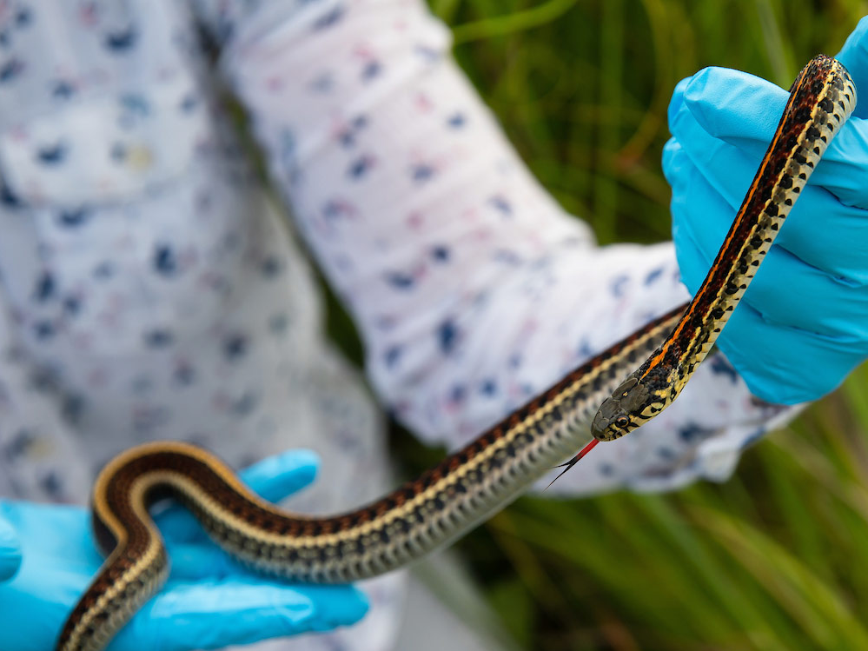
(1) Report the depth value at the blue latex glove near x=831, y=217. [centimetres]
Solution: That's 33.4 cm.
